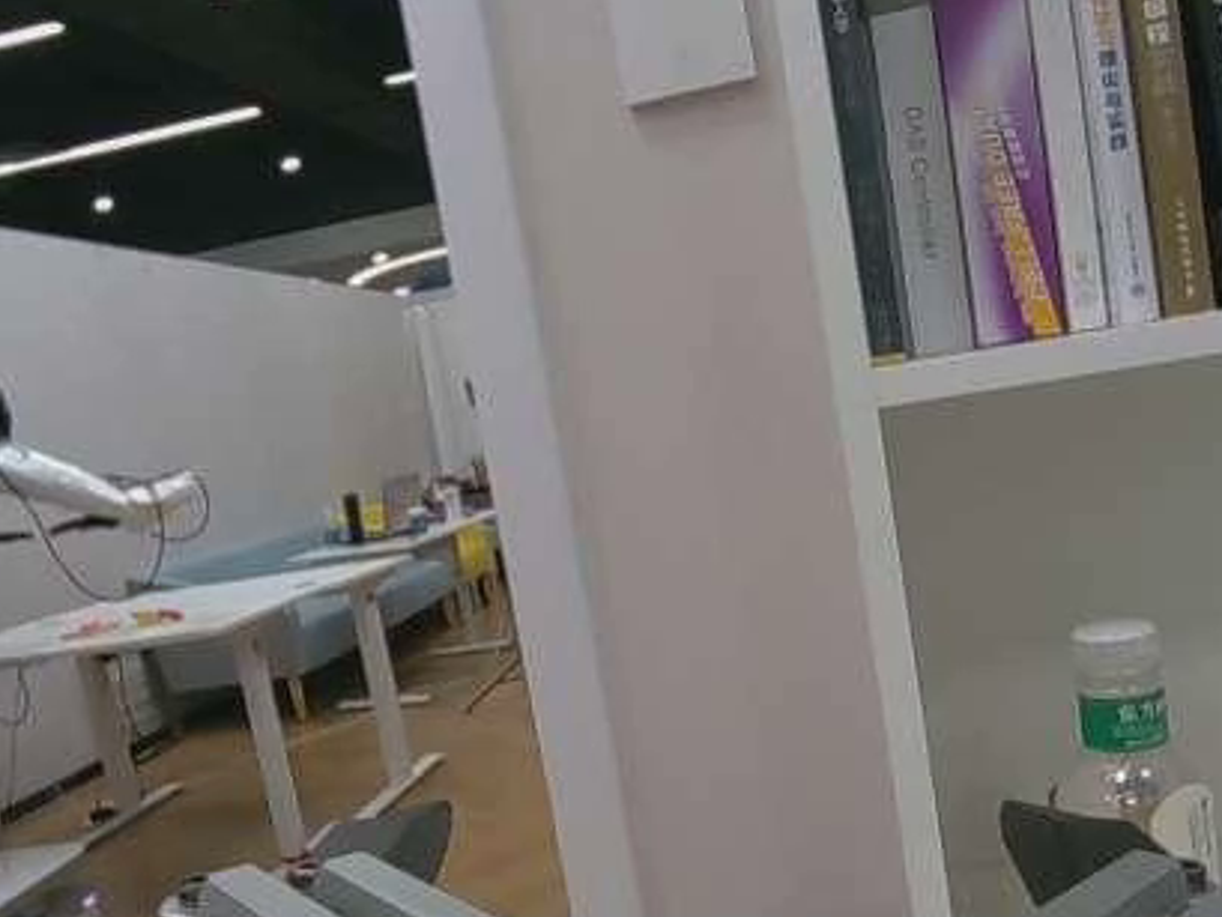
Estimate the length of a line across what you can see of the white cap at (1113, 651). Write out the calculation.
True span ≈ 4.0 cm
Edges: (1074, 651), (1160, 651)
Apparent span = 1160 - 1074 = 86 px
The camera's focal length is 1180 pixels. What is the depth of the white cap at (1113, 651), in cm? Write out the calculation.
Distance from the camera = focal length × true span / apparent span = 1180 × 4.0 / 86 = 54.9 cm
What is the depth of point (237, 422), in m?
5.851
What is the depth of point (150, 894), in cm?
319.6
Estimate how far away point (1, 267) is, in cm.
453.2
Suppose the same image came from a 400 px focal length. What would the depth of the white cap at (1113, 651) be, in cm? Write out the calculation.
Distance from the camera = focal length × true span / apparent span = 400 × 4.0 / 86 = 18.6 cm
